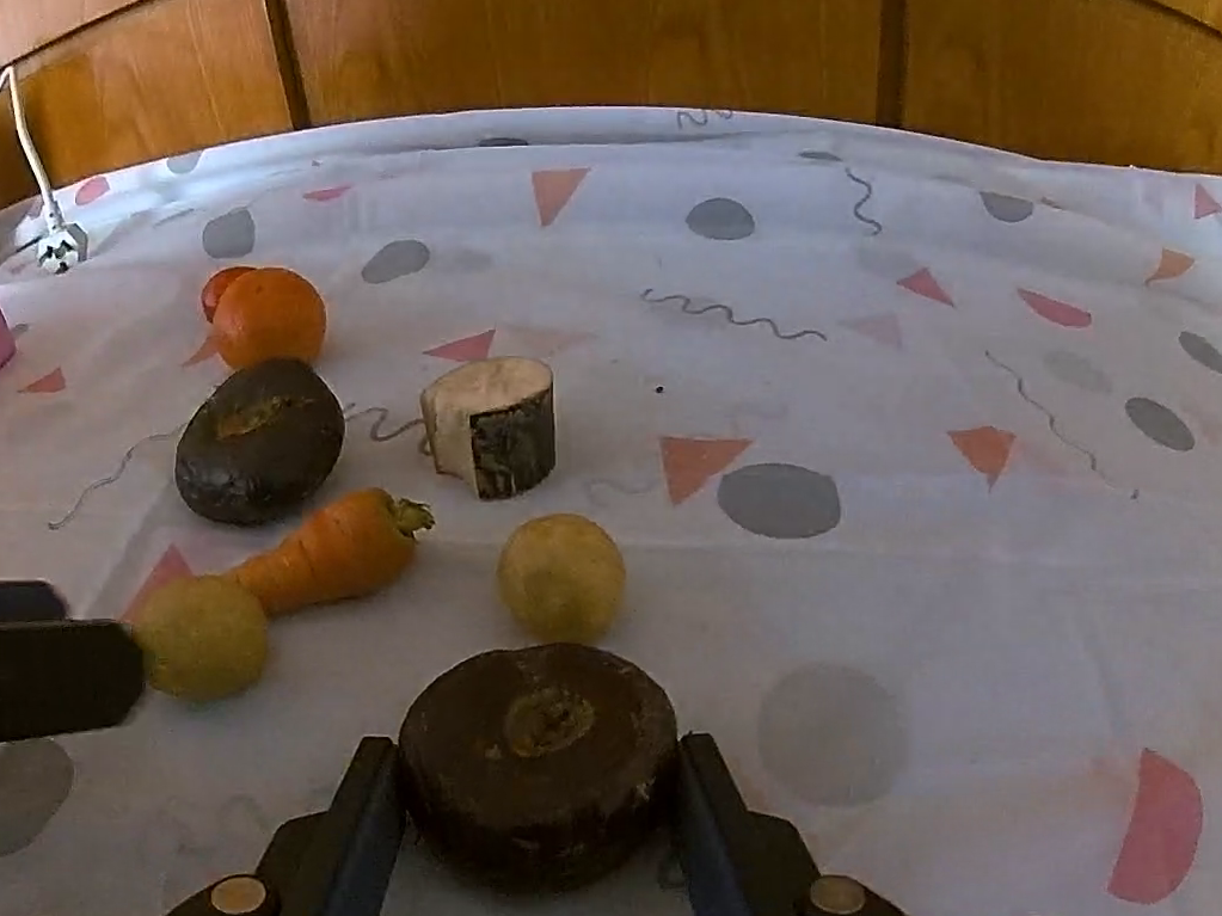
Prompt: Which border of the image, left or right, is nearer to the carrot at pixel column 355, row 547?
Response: left

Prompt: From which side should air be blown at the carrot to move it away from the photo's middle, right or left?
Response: right

